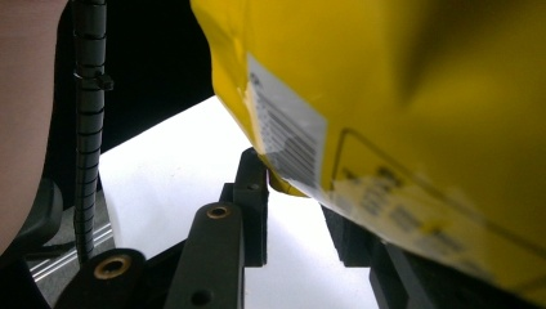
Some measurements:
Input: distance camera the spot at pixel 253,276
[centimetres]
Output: Around 22 cm.
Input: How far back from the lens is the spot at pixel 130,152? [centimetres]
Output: About 36 cm from the camera.
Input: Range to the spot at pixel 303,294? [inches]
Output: It's roughly 8 in from the lens.
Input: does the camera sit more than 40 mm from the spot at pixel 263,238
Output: yes
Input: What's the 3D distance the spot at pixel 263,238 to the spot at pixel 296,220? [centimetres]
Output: Just about 16 cm.
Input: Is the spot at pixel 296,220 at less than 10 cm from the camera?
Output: no
